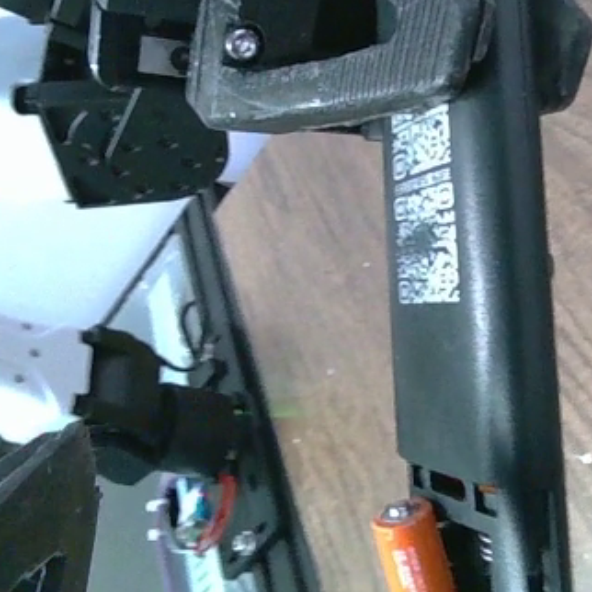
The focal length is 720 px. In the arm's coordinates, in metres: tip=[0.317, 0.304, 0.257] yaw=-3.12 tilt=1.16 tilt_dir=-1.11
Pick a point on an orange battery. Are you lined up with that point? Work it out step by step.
Orange battery: pixel (409, 543)
Where the gripper would land if it went straight down: (477, 491)
Gap right in the image ≈ -0.014 m
Gap up in the image ≈ -0.007 m
Image right, in the arm's axes = (cos(yaw), sin(yaw)) = (cos(-3.12), sin(-3.12)) = (-1.000, -0.022)
Image up, in the arm's axes = (-sin(yaw), cos(yaw)) = (0.022, -1.000)
Move = gap right × image right + gap up × image up = -0.014 × (-1.000, -0.022) + (-0.007) × (0.022, -1.000) = (0.014, 0.007) m
Goal = tip + move = (0.317, 0.304) + (0.014, 0.007) = (0.331, 0.311) m
Distance to move = √(0.014² + 0.007²) = 0.016 m
Lined up (within 0.02 m)? 0.016 < 0.02, so yes
